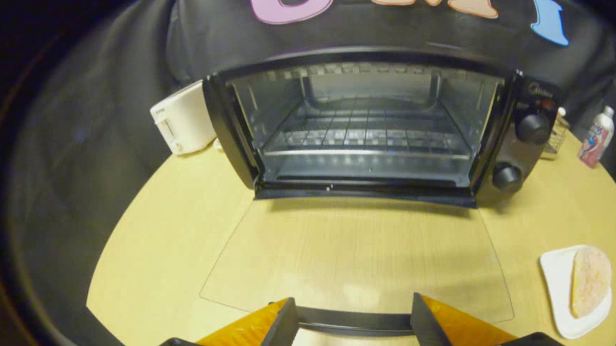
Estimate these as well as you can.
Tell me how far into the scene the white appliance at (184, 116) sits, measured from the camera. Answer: 18.2 in
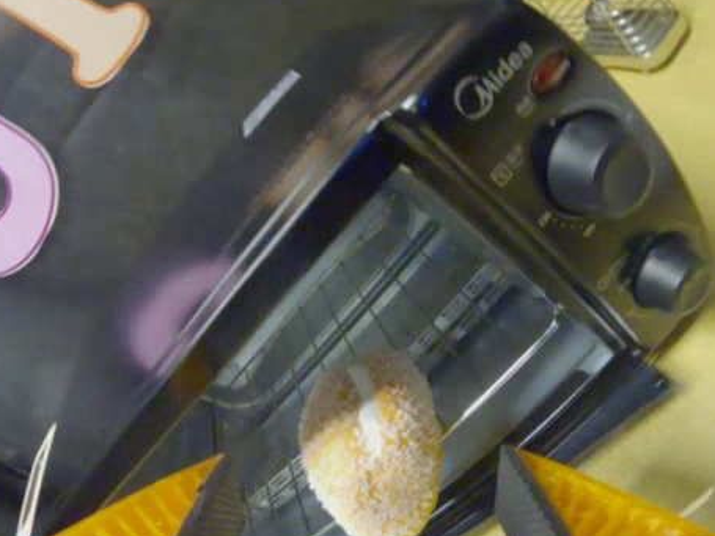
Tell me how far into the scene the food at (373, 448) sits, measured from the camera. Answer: 6.2 in
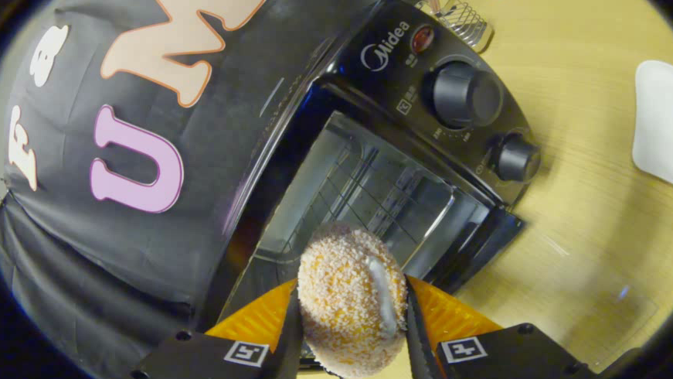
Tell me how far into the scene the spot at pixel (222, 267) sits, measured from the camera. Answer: 4.0 in
